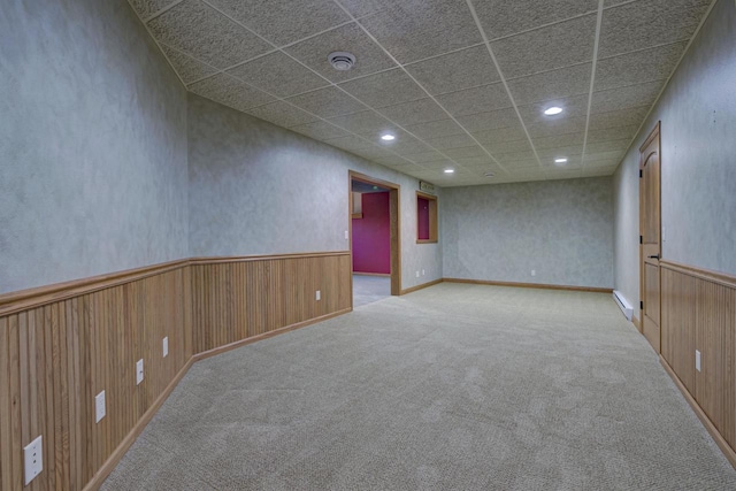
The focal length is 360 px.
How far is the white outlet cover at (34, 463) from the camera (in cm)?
124.9
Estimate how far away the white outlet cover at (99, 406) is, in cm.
165.6
